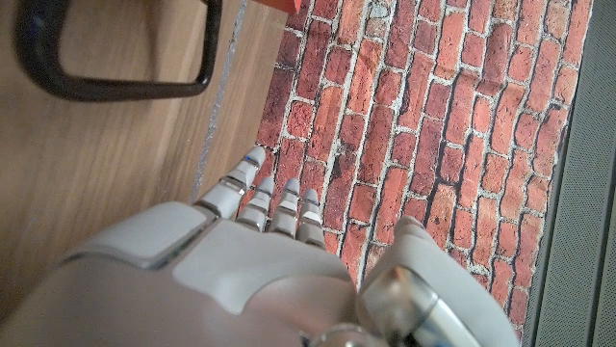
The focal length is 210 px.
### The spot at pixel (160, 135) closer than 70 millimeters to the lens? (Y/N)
N

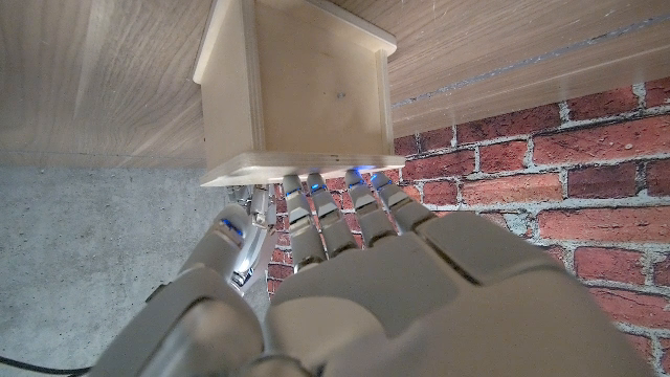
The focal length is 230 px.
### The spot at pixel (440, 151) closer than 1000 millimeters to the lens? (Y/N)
Y

